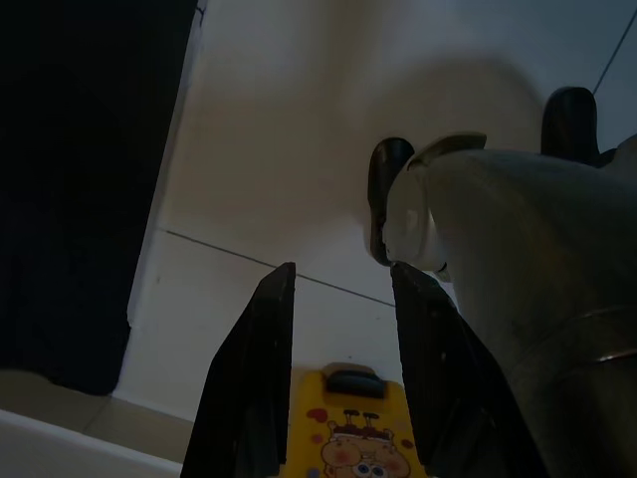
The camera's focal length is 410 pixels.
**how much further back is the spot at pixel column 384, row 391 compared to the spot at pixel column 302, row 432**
about 109 mm

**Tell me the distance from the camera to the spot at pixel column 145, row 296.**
about 615 mm

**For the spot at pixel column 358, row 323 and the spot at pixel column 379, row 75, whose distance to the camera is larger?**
the spot at pixel column 358, row 323

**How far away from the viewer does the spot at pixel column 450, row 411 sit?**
about 70 mm

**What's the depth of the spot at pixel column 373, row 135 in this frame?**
about 563 mm

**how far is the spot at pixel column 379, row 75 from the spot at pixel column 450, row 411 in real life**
about 533 mm

